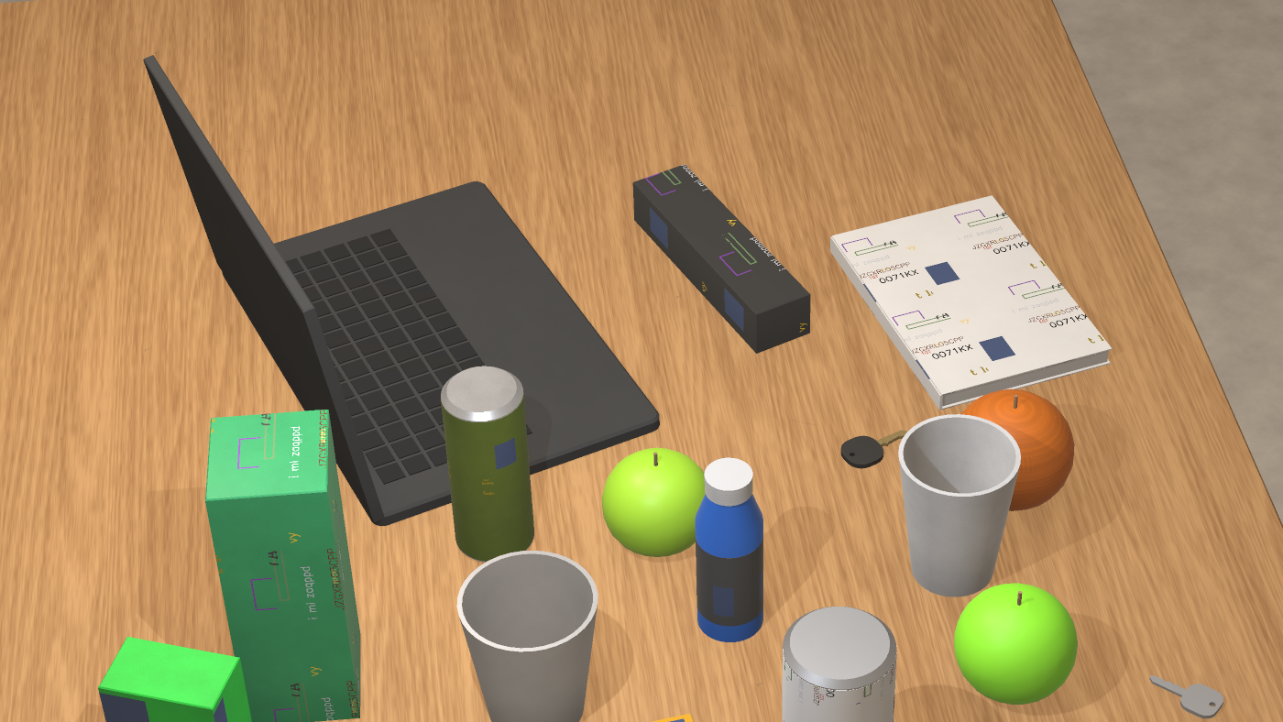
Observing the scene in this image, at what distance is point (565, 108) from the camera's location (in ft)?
7.127

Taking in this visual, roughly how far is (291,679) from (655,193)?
54.2 centimetres

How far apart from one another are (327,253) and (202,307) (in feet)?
0.337

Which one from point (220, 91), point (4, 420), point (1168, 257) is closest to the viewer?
point (4, 420)

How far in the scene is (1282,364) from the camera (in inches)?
128.45

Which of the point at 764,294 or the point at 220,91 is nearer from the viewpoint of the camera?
the point at 764,294

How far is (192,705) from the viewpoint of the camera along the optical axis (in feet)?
5.100

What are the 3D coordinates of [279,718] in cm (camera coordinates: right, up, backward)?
(-22.6, -22.4, -166.8)

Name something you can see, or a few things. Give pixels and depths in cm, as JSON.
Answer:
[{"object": "key", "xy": [1194, 697], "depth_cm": 166.2}, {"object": "laptop", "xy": [411, 326], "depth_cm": 194.6}]

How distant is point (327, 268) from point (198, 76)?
30.9 cm

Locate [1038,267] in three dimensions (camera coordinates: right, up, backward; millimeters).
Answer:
(294, 69, -1974)

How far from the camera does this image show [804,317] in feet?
6.340

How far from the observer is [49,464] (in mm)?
1864

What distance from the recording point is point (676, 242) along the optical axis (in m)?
1.993

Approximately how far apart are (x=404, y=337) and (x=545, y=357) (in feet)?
0.348

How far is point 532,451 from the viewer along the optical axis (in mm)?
1841

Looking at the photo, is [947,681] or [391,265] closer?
[947,681]

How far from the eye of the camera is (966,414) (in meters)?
1.778
